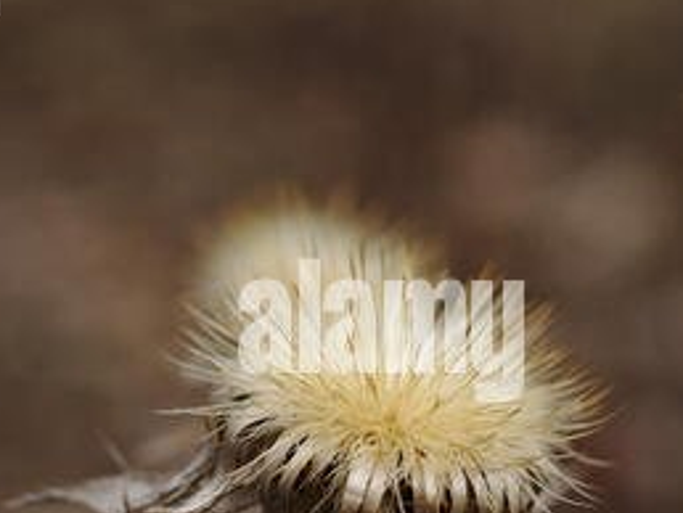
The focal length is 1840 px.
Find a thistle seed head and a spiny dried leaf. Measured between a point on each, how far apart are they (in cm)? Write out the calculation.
Thistle seed head: at (387, 403), depth ≈ 11.5 cm
Spiny dried leaf: at (123, 490), depth ≈ 12.4 cm
Gap across the image ≈ 1.9 cm
Depth gap = 12.4 - 11.5 = 0.9 cm
Total distance = √(gap across the image² + depth gap²) = √(1.9² + 0.9²) = 2.1 cm
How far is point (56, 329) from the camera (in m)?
0.218
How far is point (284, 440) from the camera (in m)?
0.114
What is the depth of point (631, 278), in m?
0.212
